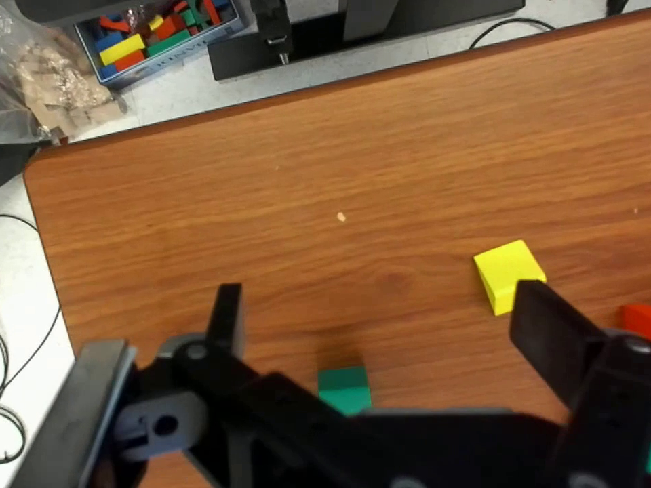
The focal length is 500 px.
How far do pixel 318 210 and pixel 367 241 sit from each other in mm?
35

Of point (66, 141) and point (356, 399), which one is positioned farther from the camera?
point (66, 141)

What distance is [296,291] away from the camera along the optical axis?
12.19 inches

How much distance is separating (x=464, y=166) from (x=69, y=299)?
262 mm

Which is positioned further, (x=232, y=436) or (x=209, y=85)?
(x=209, y=85)

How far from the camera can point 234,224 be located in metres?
0.304

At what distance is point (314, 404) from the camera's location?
0.293 ft

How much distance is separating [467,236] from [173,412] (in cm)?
22.9

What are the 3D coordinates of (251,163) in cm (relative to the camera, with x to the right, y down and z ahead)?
(-4.5, -4.9, 29.9)

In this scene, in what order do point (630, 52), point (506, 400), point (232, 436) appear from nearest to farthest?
point (232, 436), point (630, 52), point (506, 400)

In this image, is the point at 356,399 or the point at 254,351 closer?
the point at 356,399

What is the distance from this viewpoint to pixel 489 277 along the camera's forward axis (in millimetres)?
293

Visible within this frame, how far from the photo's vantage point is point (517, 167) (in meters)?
0.294

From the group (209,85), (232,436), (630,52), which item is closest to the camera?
(232,436)

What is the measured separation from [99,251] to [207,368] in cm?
23.8

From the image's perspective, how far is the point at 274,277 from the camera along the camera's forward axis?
1.012 feet

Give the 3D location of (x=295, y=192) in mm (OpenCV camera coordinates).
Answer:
(-19, -31, 300)

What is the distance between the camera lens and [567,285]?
30.5 cm

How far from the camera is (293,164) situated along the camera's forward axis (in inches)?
11.73

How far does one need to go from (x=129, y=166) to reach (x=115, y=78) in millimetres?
793

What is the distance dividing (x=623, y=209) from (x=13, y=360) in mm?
1286

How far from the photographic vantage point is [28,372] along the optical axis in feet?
3.775

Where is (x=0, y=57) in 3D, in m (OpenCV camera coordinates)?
(-0.626, -0.360, 0.922)
